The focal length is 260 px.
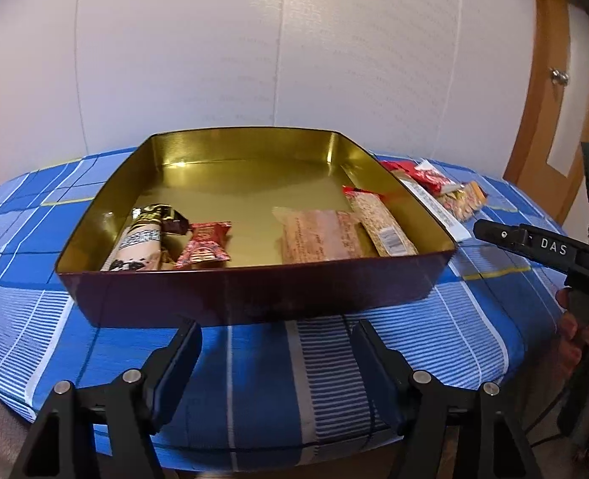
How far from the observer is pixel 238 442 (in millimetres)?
97

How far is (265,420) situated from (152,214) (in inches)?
6.60

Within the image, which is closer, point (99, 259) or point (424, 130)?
point (99, 259)

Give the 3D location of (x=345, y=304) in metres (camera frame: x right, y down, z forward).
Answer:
(0.034, 0.043, 0.166)

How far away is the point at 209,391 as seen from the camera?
11.8 centimetres

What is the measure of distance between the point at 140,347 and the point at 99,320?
3.6 cm

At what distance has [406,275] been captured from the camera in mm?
160

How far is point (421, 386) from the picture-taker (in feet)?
0.216

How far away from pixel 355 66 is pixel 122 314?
0.527 m

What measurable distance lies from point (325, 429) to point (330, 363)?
0.136ft

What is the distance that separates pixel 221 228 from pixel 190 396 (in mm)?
134

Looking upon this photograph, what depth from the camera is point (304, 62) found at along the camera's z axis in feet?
1.300

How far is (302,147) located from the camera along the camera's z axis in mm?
373

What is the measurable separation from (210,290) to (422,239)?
17.6 cm

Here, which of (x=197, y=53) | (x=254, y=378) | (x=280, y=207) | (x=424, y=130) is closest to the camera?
(x=254, y=378)

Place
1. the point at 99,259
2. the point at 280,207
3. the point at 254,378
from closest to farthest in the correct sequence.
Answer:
the point at 254,378, the point at 99,259, the point at 280,207

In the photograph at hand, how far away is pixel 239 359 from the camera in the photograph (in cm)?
13.7

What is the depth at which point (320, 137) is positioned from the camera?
1.206ft

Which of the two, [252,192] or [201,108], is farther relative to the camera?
[201,108]

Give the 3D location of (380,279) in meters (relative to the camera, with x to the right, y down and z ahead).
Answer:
(0.055, 0.025, 0.157)

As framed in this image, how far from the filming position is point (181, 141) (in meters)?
0.325

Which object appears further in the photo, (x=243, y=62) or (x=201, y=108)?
(x=201, y=108)

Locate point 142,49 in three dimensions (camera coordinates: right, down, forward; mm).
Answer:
(-260, -347, 309)
